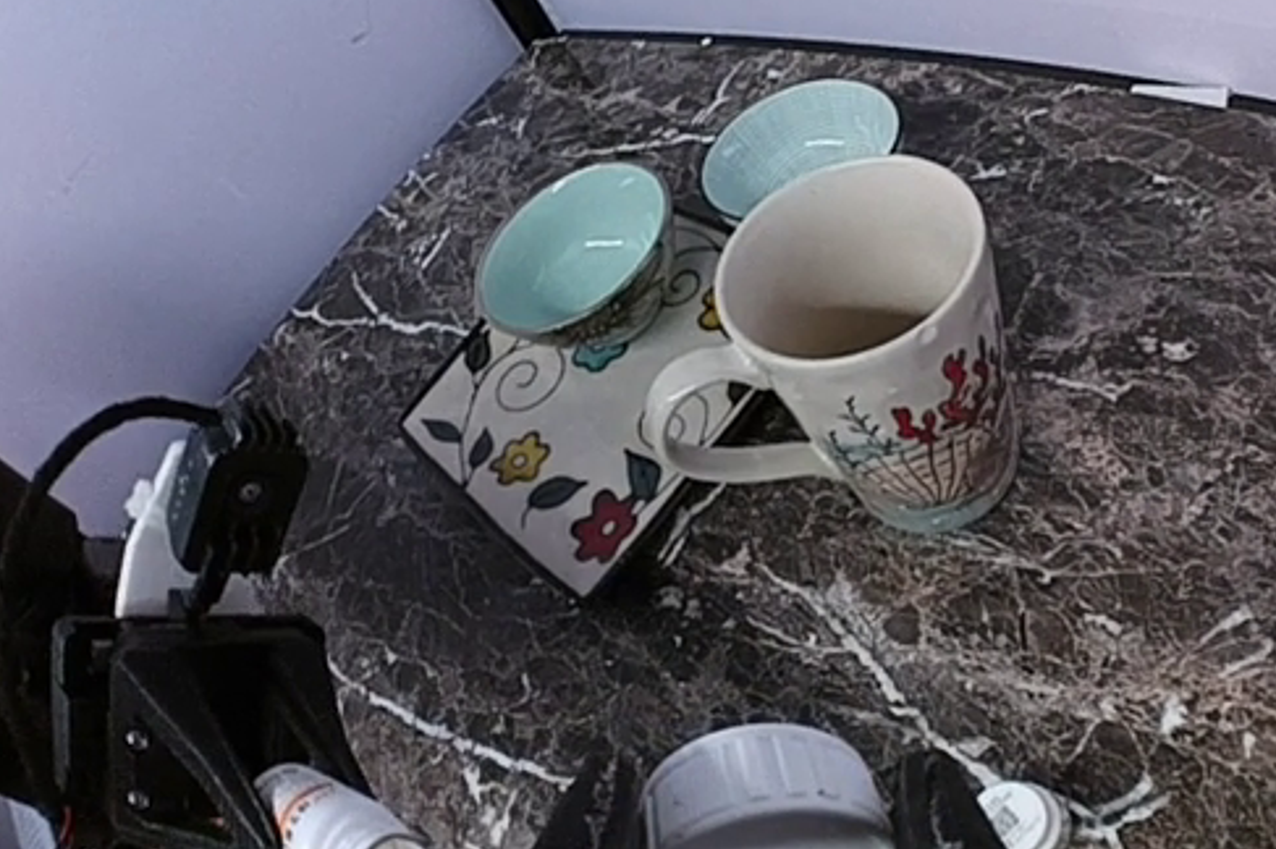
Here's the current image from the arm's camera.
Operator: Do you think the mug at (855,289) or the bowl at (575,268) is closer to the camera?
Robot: mug
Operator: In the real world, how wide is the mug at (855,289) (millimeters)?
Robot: 102
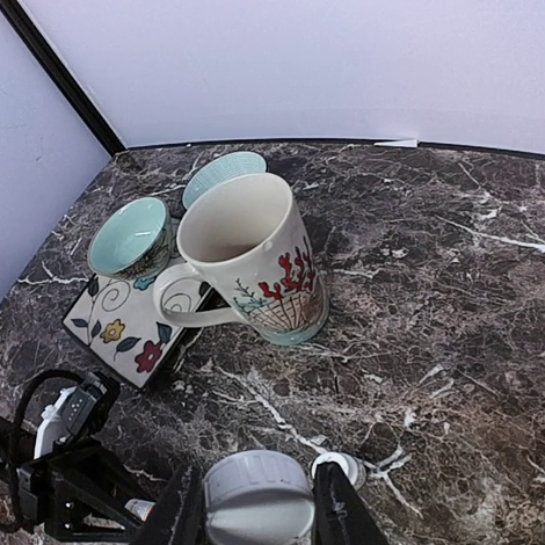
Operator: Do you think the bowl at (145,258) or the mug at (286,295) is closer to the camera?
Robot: mug
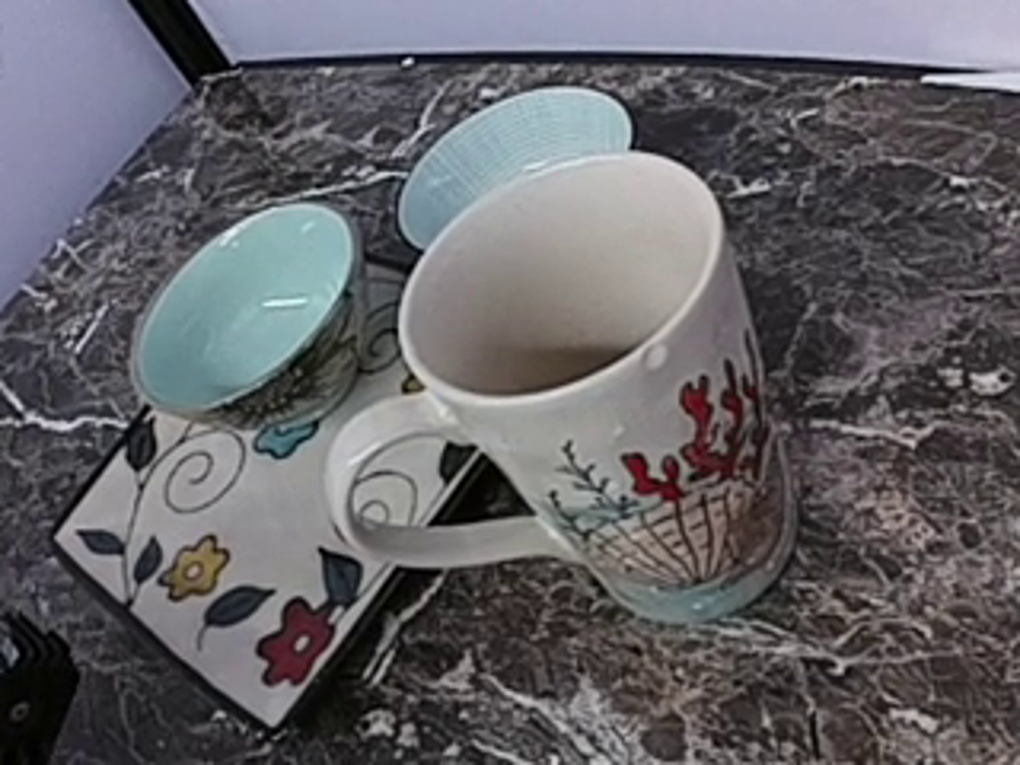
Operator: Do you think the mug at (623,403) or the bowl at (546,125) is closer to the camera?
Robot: mug
